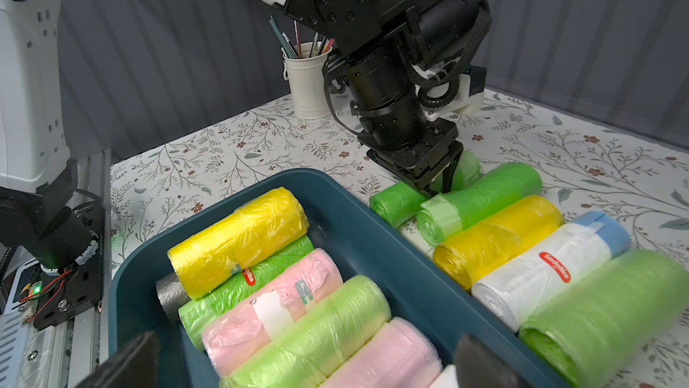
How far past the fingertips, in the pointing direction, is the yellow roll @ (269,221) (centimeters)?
18.8 centimeters.
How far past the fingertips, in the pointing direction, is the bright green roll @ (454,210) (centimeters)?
21.1 centimeters.
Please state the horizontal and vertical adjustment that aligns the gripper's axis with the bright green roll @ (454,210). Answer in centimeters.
Right 15.2 centimeters / down 8.1 centimeters.
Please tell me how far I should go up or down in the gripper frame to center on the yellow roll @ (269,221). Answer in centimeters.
Down 8.0 centimeters.
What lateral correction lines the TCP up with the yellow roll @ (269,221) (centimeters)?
Left 4.1 centimeters.
